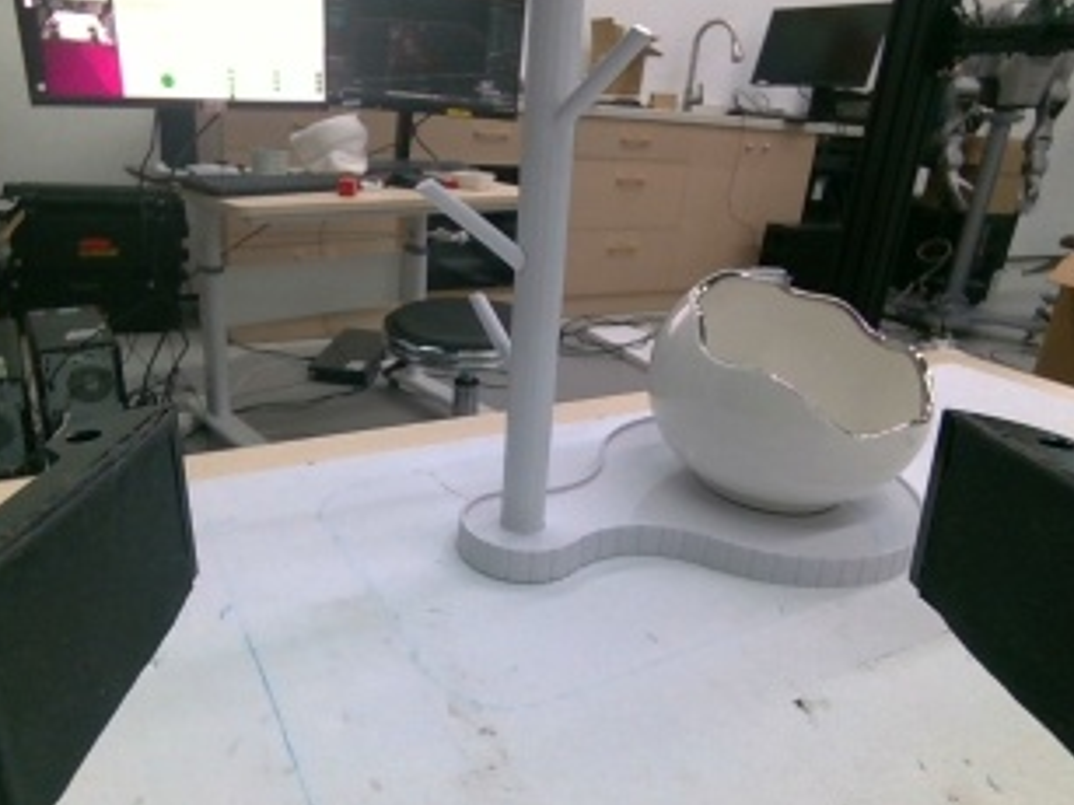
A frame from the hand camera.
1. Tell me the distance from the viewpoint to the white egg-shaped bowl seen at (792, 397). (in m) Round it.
Looks like 0.32 m.
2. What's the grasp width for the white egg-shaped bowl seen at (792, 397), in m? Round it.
I'd put it at 0.12 m.
